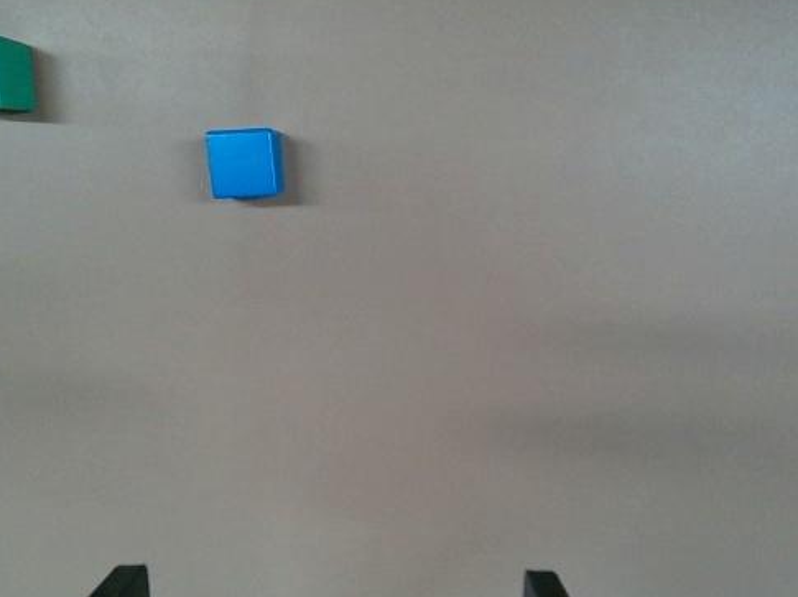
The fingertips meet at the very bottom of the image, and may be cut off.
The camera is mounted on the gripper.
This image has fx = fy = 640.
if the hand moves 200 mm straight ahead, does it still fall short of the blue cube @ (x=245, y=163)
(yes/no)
yes

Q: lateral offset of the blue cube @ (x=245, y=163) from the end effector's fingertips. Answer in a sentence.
The side-to-side move that centers the gripper on the blue cube @ (x=245, y=163) is 92 mm left.

